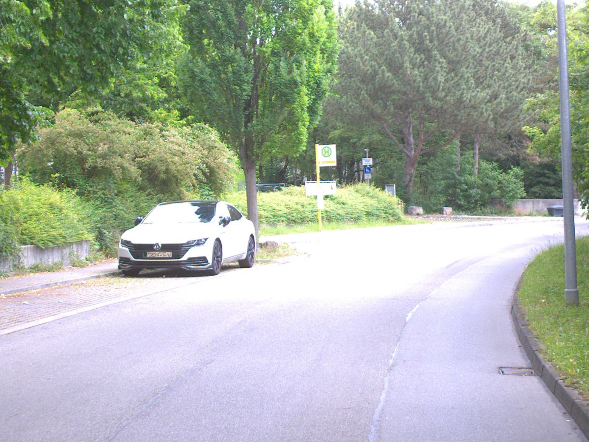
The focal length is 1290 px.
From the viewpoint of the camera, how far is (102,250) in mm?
27368

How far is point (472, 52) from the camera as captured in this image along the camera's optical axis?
70.4 meters

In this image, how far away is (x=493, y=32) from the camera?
71.6 m

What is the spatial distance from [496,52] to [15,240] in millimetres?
53695

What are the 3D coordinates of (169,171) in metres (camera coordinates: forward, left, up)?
(33.40, 3.23, 1.28)

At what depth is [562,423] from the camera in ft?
29.1

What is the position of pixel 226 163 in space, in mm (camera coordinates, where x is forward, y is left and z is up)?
(37525, 1971, 1651)

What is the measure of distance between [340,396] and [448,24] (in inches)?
2443

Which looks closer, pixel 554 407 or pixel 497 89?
pixel 554 407

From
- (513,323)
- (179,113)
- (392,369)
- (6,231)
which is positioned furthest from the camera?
(179,113)

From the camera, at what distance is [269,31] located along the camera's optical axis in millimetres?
29488

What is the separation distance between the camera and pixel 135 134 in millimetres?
34938

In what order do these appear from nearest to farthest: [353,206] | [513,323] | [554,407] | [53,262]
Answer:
1. [554,407]
2. [513,323]
3. [53,262]
4. [353,206]

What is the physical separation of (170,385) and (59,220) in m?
15.5

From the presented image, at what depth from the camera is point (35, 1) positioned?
63.6 ft

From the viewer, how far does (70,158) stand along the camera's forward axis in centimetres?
3090

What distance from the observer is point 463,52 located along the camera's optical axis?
71.9 meters

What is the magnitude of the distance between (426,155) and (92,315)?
6076 cm

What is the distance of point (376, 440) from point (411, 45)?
62575mm

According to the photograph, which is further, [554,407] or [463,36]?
[463,36]

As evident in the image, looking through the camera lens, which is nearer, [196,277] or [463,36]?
[196,277]

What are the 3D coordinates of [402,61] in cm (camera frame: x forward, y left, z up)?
(7070, -594, 868)

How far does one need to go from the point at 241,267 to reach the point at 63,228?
3817 mm
